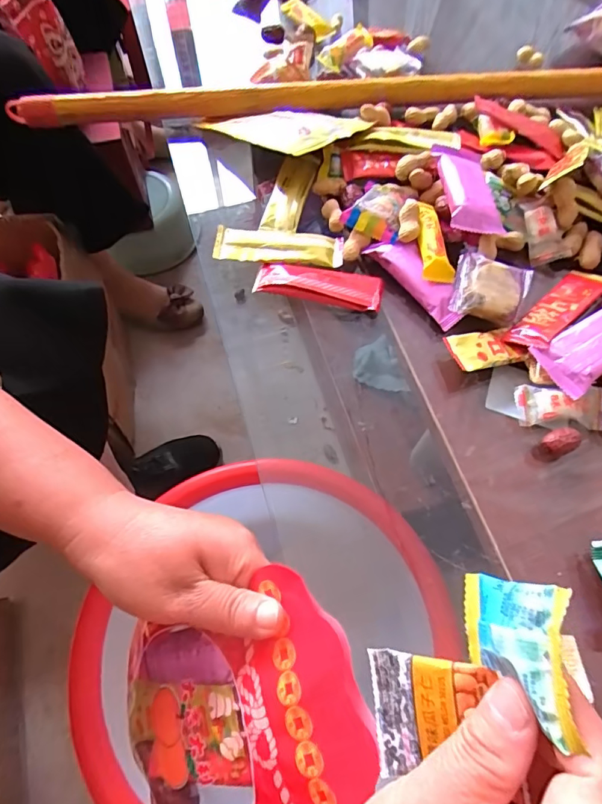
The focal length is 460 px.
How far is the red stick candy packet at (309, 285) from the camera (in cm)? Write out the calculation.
Edges: (257, 274), (381, 296)
Physical size ≈ 10.1 cm
Size in the image = sqrt((381 - 257)^2 + (296 - 274)^2) = 126 px
Distance from the camera = focal length * physical size / size in the image = 460 * 10.1 / 126 = 36.9 cm
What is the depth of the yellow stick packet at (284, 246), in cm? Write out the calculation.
Edges: (214, 243), (340, 254)
Physical size ≈ 10.5 cm
Size in the image = sqrt((340 - 214)^2 + (254 - 243)^2) = 126 px
Distance from the camera = focal length * physical size / size in the image = 460 * 10.5 / 126 = 38.3 cm
